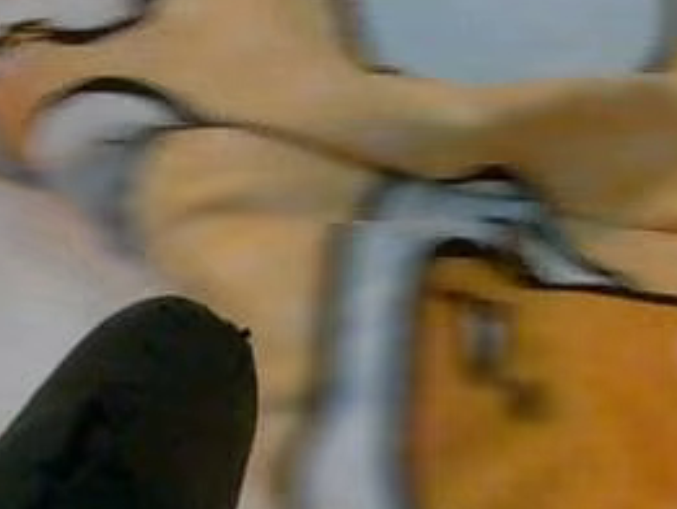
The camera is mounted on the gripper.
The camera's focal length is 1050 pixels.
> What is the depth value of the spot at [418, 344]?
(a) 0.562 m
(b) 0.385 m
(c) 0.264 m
c
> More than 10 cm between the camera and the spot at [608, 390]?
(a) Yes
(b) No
a
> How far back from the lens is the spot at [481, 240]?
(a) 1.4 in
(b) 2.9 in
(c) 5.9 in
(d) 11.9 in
d
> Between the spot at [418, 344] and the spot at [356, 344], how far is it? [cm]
1.5 cm
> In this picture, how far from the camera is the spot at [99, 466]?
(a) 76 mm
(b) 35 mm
a
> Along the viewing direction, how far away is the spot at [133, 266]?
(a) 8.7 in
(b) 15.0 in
b
